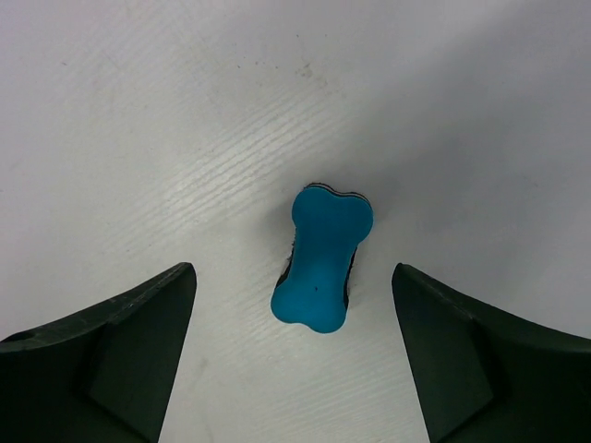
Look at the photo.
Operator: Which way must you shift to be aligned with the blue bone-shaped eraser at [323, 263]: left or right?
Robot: Right
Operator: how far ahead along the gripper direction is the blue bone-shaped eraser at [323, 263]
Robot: 0.5 inches
